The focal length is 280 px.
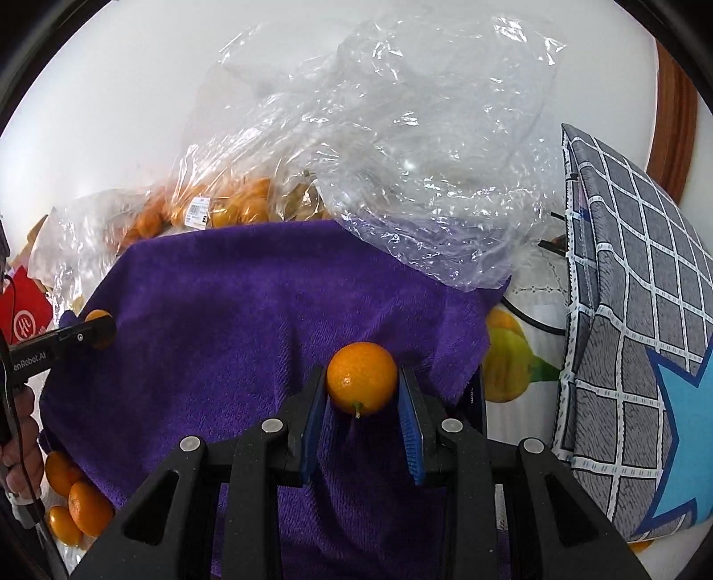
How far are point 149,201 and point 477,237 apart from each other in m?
0.420

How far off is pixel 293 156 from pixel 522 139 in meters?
0.211

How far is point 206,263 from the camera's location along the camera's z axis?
212 millimetres

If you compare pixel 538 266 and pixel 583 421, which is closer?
pixel 583 421

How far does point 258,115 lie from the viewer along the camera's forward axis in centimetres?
23.9

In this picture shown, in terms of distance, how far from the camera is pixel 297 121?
0.232 meters

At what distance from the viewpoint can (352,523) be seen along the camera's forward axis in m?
0.087

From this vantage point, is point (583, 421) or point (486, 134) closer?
point (583, 421)

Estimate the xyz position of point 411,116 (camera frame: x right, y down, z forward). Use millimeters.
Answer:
(36, -136, 163)

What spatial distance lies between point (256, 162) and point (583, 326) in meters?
0.332

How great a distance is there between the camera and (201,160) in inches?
10.54

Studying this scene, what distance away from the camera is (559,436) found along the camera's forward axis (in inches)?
3.62

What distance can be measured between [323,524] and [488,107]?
226mm

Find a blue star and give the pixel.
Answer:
[692,431]

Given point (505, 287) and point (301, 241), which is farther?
point (301, 241)

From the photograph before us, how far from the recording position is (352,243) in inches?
7.03

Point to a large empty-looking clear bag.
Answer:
(401, 156)

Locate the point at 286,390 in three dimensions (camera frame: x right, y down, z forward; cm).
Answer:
(-4.0, 4.6, 13.6)

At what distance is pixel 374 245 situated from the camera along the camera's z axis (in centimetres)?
16.5

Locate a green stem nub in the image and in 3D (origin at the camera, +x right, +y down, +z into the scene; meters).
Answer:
(358, 408), at (-0.001, 0.041, 0.103)
